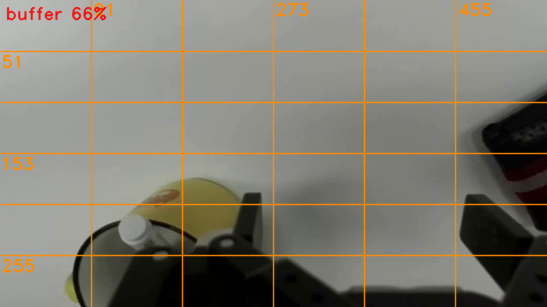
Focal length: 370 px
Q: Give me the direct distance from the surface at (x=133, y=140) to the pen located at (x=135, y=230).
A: approximately 11.0 centimeters
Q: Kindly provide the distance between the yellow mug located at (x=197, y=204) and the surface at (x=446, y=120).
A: approximately 17.9 centimeters
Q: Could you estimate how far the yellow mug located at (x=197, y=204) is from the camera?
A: approximately 24.9 centimeters
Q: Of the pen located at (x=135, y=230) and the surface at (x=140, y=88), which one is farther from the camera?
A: the surface at (x=140, y=88)
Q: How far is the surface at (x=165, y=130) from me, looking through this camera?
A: approximately 28.8 centimeters
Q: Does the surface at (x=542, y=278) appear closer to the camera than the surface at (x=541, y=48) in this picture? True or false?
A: true
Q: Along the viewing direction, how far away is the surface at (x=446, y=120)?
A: approximately 25.6 centimeters
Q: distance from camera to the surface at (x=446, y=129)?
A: approximately 25.8 centimeters
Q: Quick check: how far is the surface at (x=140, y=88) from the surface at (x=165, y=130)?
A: approximately 3.5 centimeters
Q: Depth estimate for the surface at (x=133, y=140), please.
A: approximately 29.4 centimeters
